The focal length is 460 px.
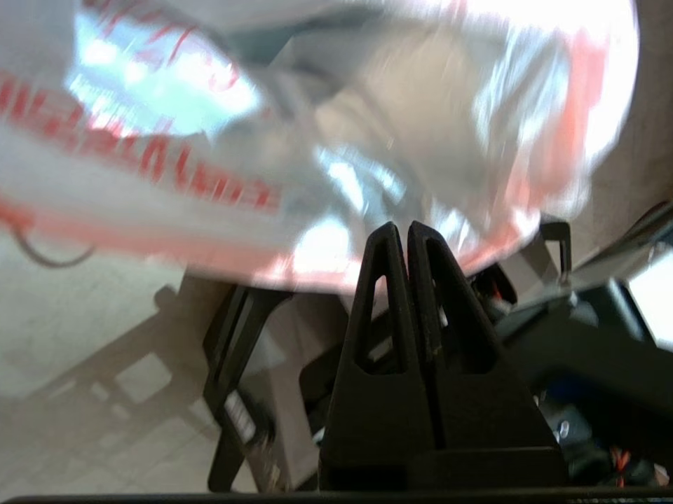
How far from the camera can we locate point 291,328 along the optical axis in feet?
1.515

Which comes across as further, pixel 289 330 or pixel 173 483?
pixel 173 483

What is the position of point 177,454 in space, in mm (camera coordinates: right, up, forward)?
(-275, -352, 806)

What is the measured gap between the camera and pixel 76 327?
0.626 m

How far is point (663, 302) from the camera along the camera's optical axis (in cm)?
32.8

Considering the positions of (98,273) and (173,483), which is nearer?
(98,273)

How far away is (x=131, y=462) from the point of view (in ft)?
2.526

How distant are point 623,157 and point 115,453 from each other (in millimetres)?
1099

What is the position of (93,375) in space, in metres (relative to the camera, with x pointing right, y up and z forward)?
(-0.344, -0.176, 0.668)

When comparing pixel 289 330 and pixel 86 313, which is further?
pixel 86 313

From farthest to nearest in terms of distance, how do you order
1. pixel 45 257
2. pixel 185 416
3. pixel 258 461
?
1. pixel 185 416
2. pixel 45 257
3. pixel 258 461

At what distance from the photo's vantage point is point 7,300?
1.885ft

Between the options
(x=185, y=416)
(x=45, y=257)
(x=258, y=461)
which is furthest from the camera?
(x=185, y=416)

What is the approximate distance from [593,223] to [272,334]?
2.674 ft

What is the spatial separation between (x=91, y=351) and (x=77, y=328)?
4.3 cm

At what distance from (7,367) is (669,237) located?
0.752 metres

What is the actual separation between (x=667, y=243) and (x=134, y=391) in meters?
0.708

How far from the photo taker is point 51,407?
2.175 feet

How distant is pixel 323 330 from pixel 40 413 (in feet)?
1.526

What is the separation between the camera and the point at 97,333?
0.643 m

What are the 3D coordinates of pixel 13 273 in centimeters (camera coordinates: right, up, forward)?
(-38.1, -2.5, 56.3)

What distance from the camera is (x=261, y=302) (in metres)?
0.451

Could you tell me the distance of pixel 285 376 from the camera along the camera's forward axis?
0.473 meters
